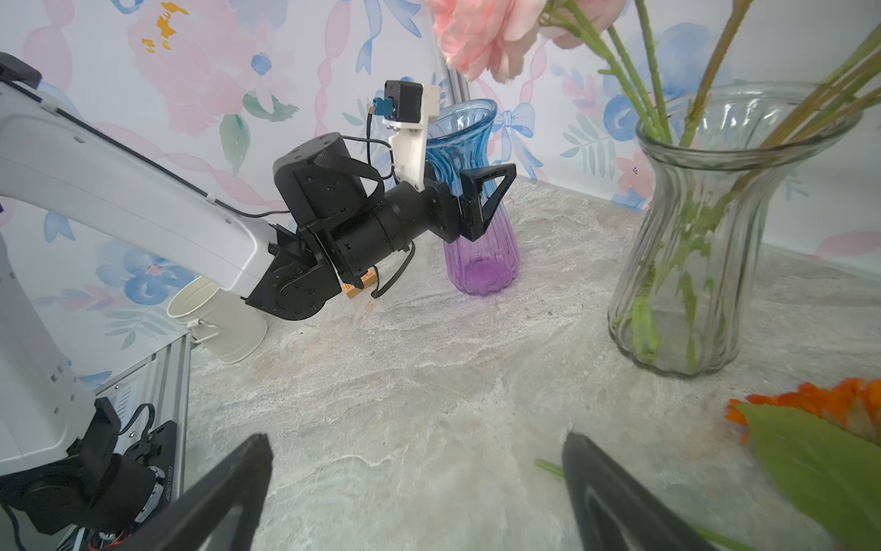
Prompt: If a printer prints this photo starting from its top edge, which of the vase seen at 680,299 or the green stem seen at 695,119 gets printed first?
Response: The green stem

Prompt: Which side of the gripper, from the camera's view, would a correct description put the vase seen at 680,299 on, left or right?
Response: Right

